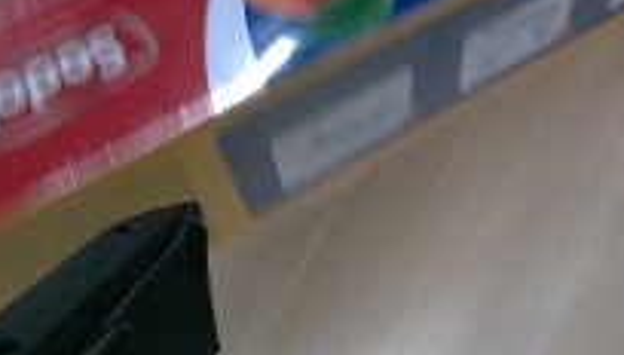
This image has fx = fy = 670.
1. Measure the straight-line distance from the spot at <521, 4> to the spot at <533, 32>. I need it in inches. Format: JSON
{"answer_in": 0.7}
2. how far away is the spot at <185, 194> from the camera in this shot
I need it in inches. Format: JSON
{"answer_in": 6.0}
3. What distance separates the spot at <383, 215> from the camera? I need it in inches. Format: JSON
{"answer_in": 9.5}
